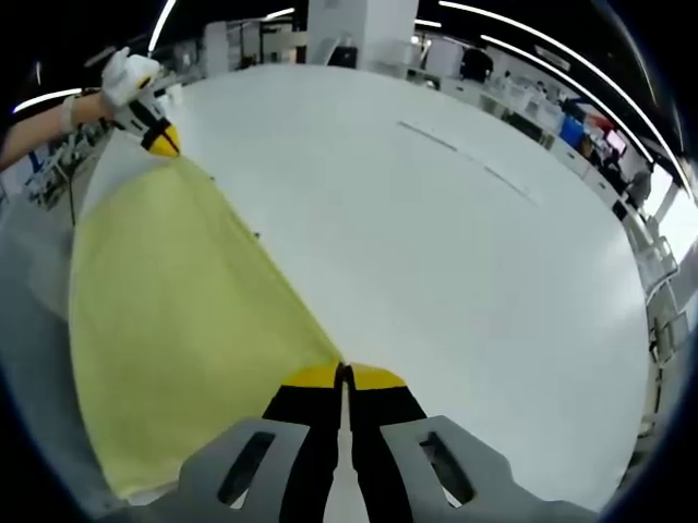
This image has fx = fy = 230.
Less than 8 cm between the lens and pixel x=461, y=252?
No.
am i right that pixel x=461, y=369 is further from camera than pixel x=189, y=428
Yes.
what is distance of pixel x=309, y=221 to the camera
18.9 cm.
